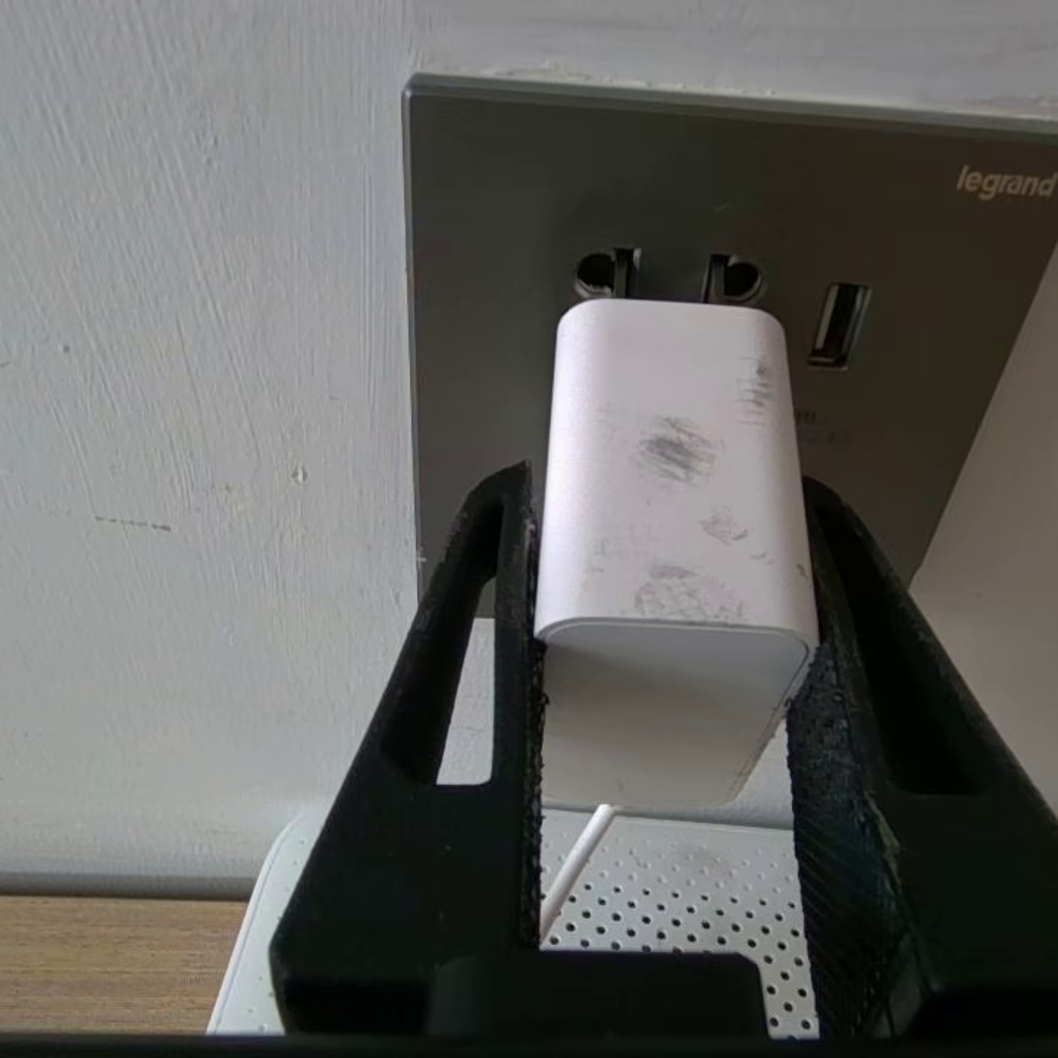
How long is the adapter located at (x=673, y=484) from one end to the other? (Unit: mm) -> About 67 mm.
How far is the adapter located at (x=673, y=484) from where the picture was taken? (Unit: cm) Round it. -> About 11 cm.
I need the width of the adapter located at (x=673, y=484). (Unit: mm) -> About 29 mm.
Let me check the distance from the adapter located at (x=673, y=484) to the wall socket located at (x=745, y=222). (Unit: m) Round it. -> About 0.04 m.
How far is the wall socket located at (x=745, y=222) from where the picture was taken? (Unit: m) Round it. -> About 0.13 m.
